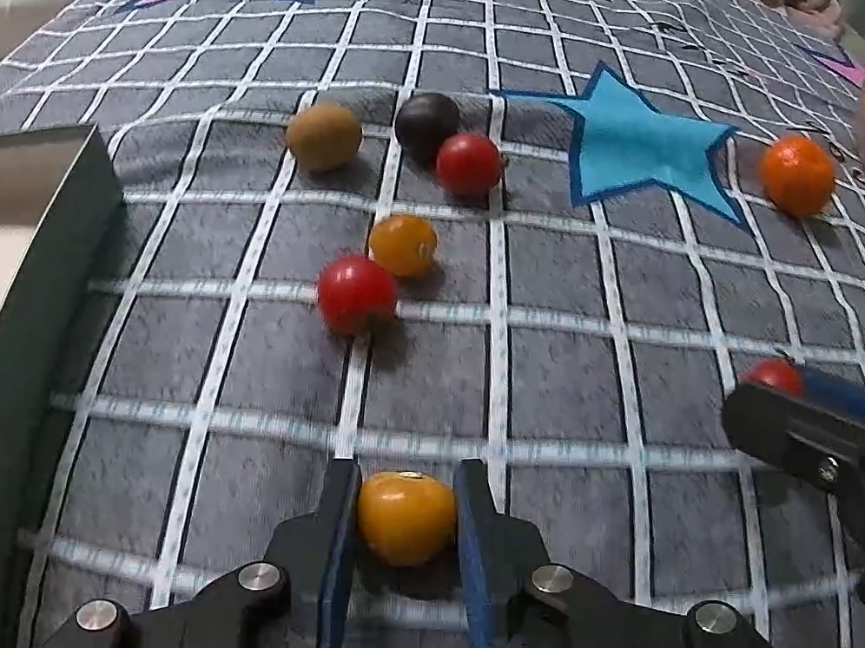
Q1. If a cover slid in from the right edge of the image, would the orange @ (798, 173) be hidden after or before the blue star?
A1. before

Q2. With two side-by-side cameras at this spot, which would have the smaller pixel offset between views: the orange @ (798, 173) or the yellow cherry tomato @ (407, 519)?
A2. the orange

Q3. From the middle of the image, which direction, right or left, should a sideways sweep go so that it meets the orange @ (798, 173) on its way to the border?
A3. right

Q4. With +z pointing forward from the camera, does the red tomato @ (357, 295) have the lesser z coordinate compared with the blue star?
A4. yes

Q5. To start with the leftmost of the two items in the image, which should the arm pick up, the blue star or the dark fruit @ (426, 124)?
A5. the dark fruit

